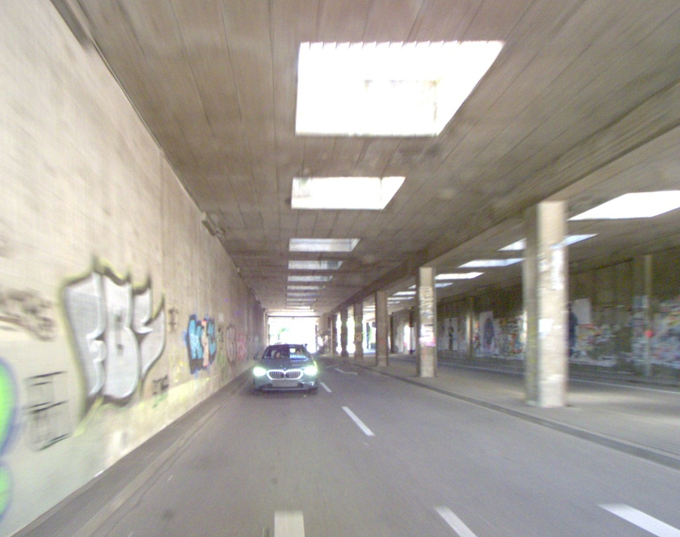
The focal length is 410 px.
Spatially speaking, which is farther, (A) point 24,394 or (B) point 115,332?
(B) point 115,332

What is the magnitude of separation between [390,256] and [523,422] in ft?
30.0

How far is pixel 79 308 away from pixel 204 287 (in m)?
6.79

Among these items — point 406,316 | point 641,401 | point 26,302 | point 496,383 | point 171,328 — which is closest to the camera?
point 26,302

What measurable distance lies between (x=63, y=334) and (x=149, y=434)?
9.43 ft

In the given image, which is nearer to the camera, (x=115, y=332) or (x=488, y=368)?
(x=115, y=332)

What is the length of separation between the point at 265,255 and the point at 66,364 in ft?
39.6

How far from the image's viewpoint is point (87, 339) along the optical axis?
3.98m

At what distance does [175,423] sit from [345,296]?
76.7 feet

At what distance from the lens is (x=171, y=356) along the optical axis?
281 inches

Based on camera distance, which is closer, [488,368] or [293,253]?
[293,253]

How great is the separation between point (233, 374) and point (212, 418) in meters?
7.39

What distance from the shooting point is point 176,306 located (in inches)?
304

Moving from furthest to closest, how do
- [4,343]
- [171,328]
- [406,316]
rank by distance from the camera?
[406,316] → [171,328] → [4,343]

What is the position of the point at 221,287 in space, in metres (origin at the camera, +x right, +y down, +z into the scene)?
(-4.04, 0.62, 13.36)

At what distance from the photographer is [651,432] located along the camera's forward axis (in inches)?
275

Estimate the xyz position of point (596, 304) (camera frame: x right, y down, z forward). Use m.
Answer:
(10.81, 1.76, 19.59)

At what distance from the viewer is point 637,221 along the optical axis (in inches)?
519

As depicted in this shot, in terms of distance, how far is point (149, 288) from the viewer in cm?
608

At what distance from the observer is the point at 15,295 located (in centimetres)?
292

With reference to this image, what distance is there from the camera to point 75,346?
12.3 ft

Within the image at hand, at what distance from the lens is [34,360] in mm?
3078

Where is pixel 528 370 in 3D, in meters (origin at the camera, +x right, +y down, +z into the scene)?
(3.78, 2.14, 8.82)
